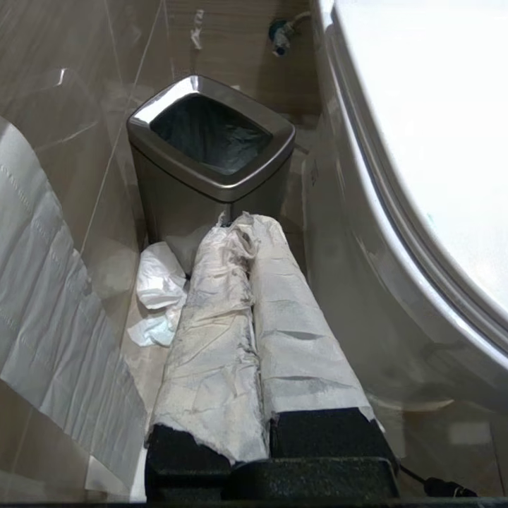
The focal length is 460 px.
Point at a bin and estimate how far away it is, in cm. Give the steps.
Position in the image: (212, 142)
Edges: (143, 202), (279, 115)
Apparent size = √((279 − 143)² + (202 − 115)²) = 161 px
Physical size ≈ 26.3 cm
Distance = focal length × physical size ÷ apparent size = 460 × 26.3 ÷ 161 = 75.1 cm
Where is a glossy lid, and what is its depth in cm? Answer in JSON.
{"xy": [503, 85], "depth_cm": 45.5}
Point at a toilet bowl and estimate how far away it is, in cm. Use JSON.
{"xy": [478, 166], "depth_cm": 40.3}
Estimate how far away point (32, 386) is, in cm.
25.8
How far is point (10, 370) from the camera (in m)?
0.229
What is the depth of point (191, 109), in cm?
74.6
